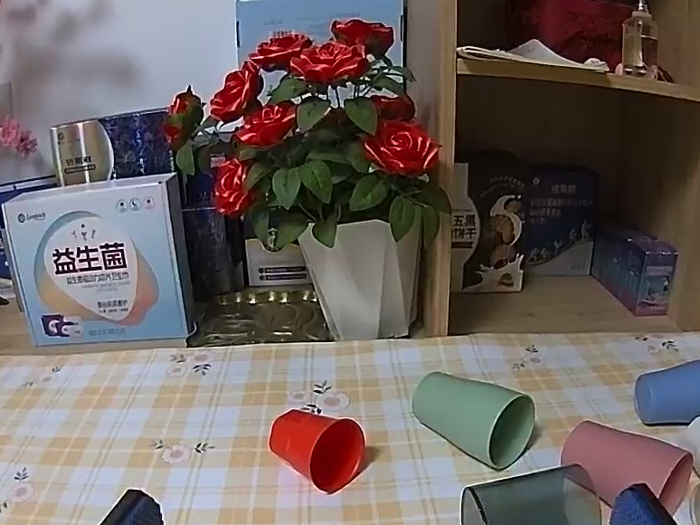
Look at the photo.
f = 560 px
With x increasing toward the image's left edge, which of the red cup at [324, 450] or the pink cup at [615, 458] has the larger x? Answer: the red cup
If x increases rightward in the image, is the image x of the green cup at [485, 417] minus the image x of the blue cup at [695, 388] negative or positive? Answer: negative
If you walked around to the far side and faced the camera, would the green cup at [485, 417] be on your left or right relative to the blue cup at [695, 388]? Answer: right
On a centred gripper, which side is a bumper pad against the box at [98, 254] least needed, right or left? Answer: right
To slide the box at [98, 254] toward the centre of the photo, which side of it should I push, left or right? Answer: left
